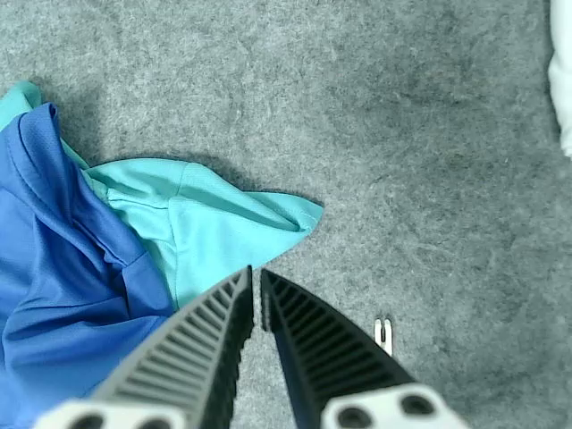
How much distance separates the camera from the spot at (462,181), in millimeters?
229 millimeters
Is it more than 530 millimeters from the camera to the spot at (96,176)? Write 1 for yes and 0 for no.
0
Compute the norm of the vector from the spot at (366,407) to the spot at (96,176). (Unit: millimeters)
220 millimeters
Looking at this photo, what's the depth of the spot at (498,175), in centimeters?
22.7 centimeters
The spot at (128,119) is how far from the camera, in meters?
0.250 meters
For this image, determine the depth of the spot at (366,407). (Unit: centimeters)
7.0 centimeters
